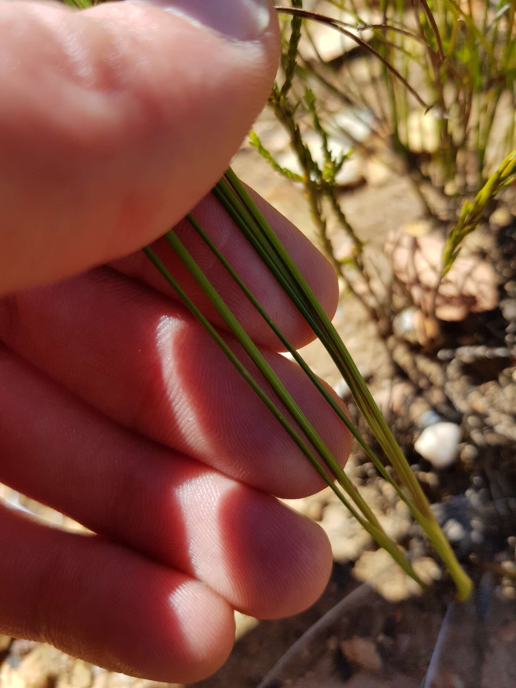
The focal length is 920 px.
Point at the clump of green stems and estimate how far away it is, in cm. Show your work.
Position in the image: (340, 358)
Edges: (216, 186), (460, 596)
Apparent size = sqrt((460 - 216)^2 + (596 - 186)^2) = 477 px
Physical size: about 7.7 cm
Distance = focal length * physical size / apparent size = 920 * 7.7 / 477 = 14.9 cm
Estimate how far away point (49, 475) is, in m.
0.176
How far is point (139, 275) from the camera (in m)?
0.170
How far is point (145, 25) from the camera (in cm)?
12.4
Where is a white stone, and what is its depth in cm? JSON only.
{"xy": [439, 444], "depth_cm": 19.0}
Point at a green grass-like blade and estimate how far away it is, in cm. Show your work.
Position in the image: (346, 369)
Edges: (229, 173), (470, 592)
Apparent size = sqrt((470 - 229)^2 + (592 - 173)^2) = 483 px
Physical size: about 7.9 cm
Distance = focal length * physical size / apparent size = 920 * 7.9 / 483 = 15.0 cm
